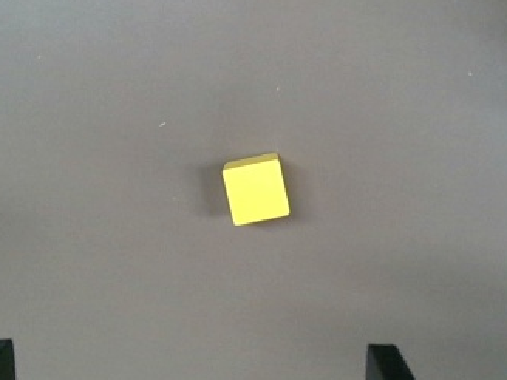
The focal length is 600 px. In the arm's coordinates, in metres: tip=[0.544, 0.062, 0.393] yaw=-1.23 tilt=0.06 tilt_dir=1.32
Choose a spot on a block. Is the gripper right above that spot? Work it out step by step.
Block: pixel (255, 190)
Where the gripper would land: (241, 178)
Offset right in the image ~ 0.012 m
Offset up in the image ~ -0.011 m
Image right, in the arm's axes = (cos(yaw), sin(yaw)) = (cos(-1.23), sin(-1.23)) = (0.334, -0.942)
Image up, in the arm's axes = (-sin(yaw), cos(yaw)) = (0.942, 0.334)
Move = offset right * image right + offset up * image up = 0.012 * (0.334, -0.942) + (-0.011) * (0.942, 0.334) = (-0.006, -0.015) m
New position = tip + move = (0.544, 0.062) + (-0.006, -0.015) = (0.538, 0.047) m
Length of the move = sqrt((-0.006)**2 + (-0.015)**2) = 0.016 m
Lined up (within 0.02 m)? 0.016 < 0.02, so yes
